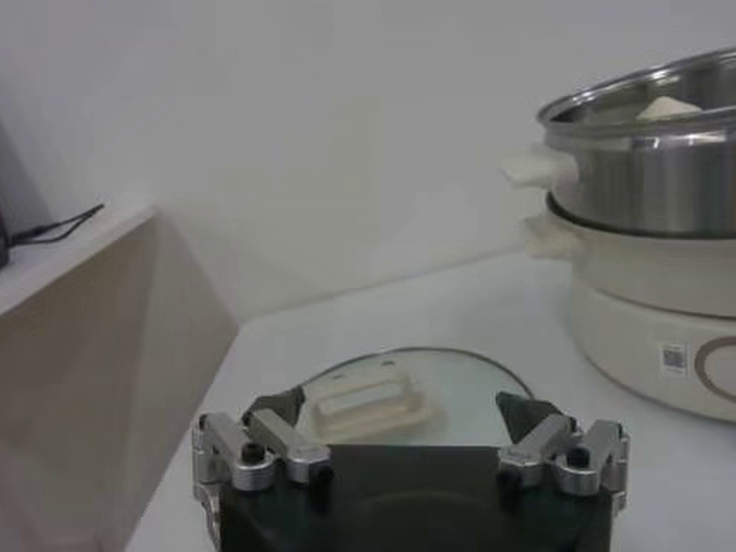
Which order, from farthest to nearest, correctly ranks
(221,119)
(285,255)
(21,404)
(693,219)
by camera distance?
(21,404) > (285,255) > (221,119) > (693,219)

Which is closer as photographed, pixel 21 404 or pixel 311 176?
pixel 311 176

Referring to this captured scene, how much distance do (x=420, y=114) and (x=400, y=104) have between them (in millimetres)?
29

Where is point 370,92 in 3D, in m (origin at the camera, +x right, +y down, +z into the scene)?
(0.004, -0.236, 0.636)

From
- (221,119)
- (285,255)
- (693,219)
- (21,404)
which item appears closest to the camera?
(693,219)

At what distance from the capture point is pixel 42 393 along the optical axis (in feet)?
2.730

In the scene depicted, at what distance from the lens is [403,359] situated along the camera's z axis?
52.2cm

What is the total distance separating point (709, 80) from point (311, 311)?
534mm

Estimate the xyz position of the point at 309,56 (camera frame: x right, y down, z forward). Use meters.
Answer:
(-0.073, -0.277, 0.624)

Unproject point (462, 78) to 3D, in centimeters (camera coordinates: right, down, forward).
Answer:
(12.0, -25.0, 62.3)

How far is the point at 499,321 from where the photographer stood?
1.773 ft

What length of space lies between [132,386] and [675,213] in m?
0.811

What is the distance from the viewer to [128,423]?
2.780ft

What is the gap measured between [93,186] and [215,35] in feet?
0.899

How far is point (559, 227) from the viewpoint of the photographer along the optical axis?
1.250ft

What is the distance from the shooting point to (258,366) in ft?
1.984

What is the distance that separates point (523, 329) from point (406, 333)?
0.135 metres

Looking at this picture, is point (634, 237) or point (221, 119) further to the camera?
point (221, 119)

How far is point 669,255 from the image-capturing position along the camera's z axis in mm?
299

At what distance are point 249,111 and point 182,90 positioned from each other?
0.297ft

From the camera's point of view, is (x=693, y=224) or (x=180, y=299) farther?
(x=180, y=299)

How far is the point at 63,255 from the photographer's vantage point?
0.525 metres

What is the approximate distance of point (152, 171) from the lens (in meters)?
0.690
